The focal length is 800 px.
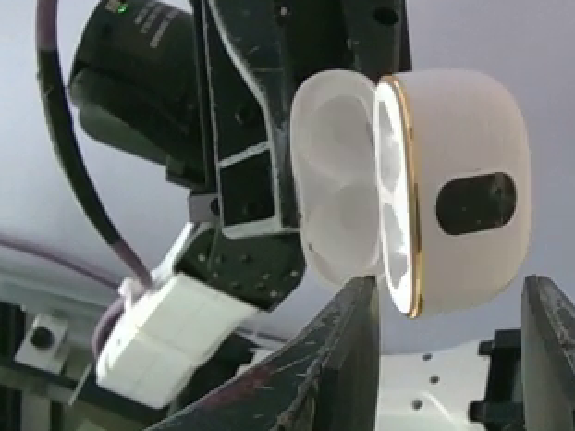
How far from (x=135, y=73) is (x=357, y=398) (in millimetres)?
261

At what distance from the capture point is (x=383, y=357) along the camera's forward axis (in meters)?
0.548

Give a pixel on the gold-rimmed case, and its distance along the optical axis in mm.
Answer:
(457,197), 129 mm

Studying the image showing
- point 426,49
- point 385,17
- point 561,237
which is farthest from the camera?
point 561,237

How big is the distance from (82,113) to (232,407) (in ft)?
1.004

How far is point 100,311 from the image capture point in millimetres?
929

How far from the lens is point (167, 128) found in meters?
0.359

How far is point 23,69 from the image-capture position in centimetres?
83.7

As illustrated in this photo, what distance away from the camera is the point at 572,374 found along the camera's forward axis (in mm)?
92

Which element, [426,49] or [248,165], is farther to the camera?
[426,49]

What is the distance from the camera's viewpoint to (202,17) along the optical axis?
28.2 centimetres

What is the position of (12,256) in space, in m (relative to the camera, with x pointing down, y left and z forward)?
(0.042, 0.288, 0.955)

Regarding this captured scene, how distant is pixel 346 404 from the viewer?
0.345 feet

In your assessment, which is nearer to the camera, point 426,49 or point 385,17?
point 385,17

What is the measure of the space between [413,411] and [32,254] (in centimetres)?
56.2

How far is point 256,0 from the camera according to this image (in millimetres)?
251

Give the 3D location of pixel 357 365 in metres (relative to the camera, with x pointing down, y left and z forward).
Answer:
(0.021, -0.010, 0.113)

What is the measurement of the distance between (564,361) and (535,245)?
2.448 feet
